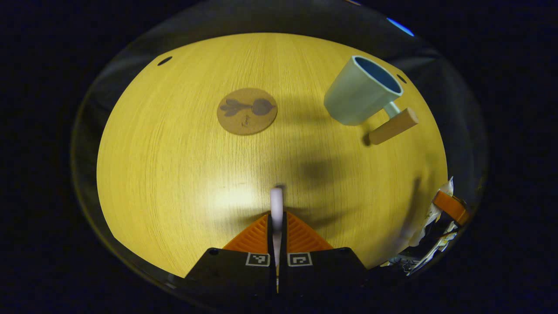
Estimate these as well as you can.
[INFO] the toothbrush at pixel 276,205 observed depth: 0.14 m
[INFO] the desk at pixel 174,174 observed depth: 0.15 m
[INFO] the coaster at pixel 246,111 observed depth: 0.18 m
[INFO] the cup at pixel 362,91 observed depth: 0.12 m
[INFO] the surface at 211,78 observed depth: 0.19 m
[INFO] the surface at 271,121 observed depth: 0.19 m
